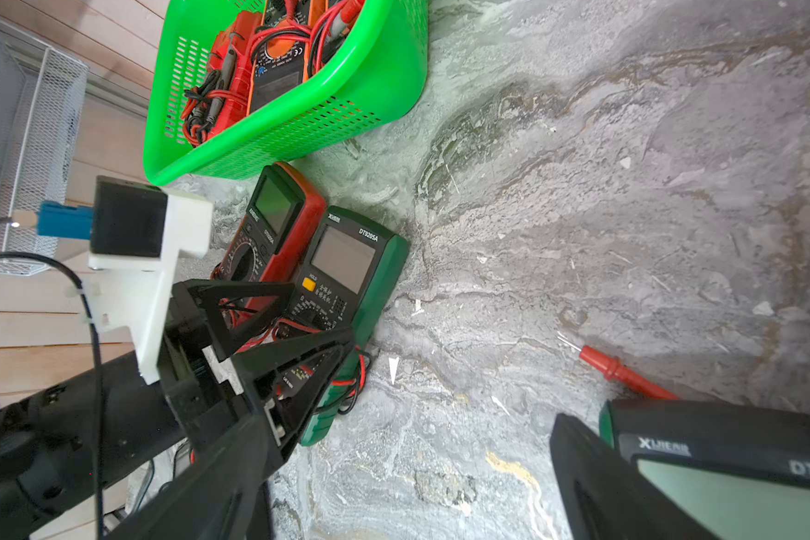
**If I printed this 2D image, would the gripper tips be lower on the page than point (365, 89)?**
yes

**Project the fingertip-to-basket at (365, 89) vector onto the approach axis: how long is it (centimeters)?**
18.2

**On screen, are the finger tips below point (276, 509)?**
no

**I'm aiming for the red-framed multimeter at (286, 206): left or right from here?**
left

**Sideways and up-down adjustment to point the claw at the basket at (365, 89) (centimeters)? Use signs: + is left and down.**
[3.4, -9.1]

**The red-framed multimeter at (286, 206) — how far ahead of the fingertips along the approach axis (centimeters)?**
22.8

